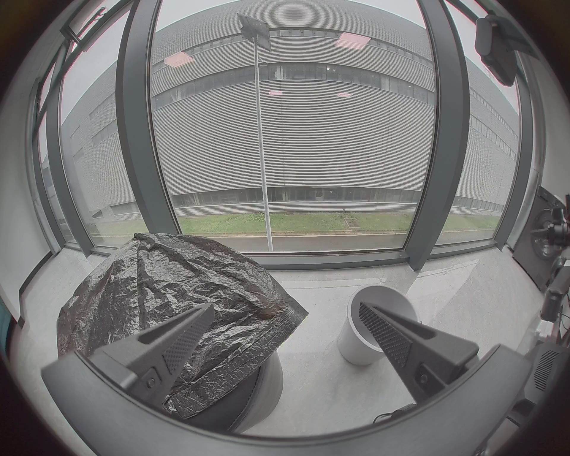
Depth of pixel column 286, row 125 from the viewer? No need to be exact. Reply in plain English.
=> 21 inches or so.
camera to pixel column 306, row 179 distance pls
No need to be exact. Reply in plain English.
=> Roughly 25 inches.
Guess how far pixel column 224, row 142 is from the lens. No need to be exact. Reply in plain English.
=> The camera is 22 inches from pixel column 224, row 142.
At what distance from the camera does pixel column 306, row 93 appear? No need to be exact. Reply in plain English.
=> Depth: 18 inches.
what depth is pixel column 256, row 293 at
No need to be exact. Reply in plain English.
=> Somewhere near 6 inches.
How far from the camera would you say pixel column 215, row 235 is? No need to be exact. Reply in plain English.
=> The camera is 30 inches from pixel column 215, row 235.
